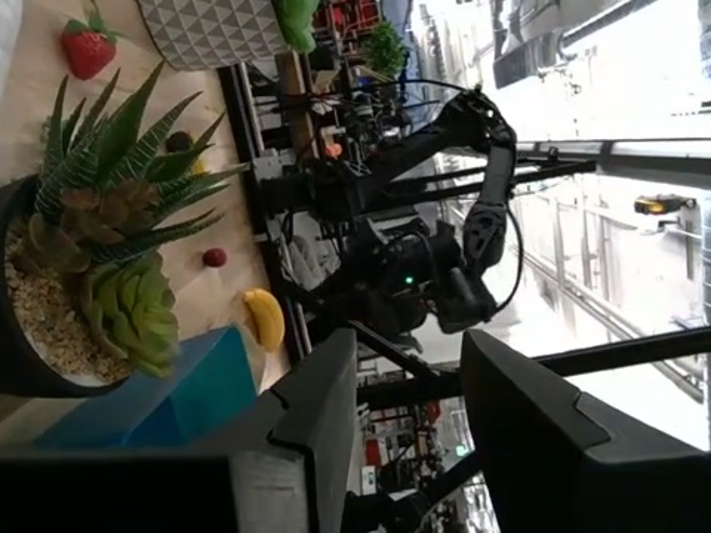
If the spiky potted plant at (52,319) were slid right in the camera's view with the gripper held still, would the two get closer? Yes
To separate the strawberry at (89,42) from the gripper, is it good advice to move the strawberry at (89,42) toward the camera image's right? No
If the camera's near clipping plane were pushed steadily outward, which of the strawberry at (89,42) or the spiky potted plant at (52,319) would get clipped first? The spiky potted plant
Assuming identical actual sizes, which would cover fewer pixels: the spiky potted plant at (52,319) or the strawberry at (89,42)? The strawberry
